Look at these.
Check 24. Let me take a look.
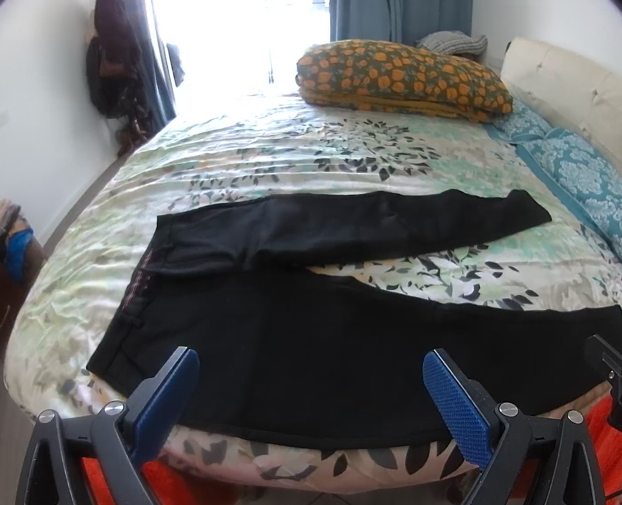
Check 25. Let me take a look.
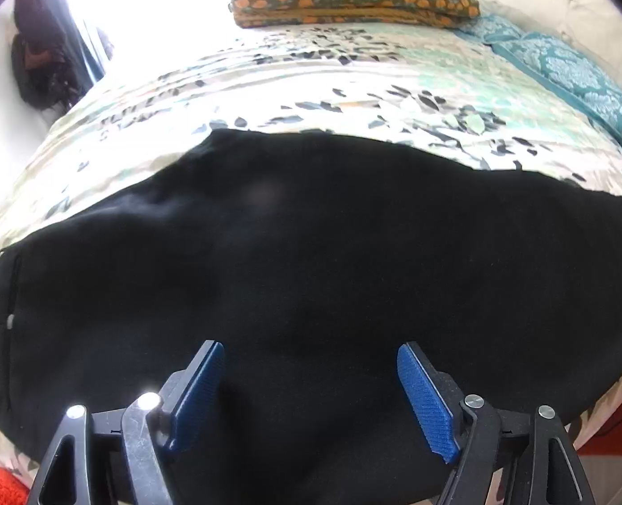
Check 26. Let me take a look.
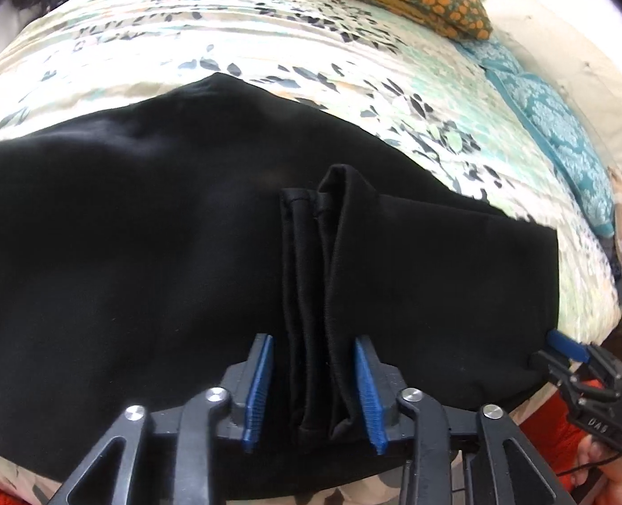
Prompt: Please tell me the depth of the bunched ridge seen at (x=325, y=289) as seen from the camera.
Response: about 11.9 centimetres

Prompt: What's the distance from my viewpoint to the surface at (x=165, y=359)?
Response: about 10.0 centimetres

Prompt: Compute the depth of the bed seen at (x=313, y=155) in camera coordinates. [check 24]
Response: about 68.9 centimetres

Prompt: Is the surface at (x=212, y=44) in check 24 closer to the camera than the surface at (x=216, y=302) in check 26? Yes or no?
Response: no

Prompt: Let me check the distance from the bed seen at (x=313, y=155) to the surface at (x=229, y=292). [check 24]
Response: about 46.6 centimetres

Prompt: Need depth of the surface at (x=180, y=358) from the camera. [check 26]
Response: about 10.3 centimetres

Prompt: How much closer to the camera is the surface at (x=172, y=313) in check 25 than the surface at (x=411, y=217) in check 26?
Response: 2.7 centimetres

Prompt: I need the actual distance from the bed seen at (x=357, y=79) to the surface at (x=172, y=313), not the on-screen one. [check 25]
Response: about 38.0 centimetres

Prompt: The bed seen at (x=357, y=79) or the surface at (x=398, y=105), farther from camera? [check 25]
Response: the bed seen at (x=357, y=79)

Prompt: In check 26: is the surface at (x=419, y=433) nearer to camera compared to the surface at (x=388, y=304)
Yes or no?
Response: yes

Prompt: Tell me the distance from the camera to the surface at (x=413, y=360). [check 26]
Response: about 12.9 centimetres

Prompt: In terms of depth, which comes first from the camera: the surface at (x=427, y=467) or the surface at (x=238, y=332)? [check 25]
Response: the surface at (x=427, y=467)

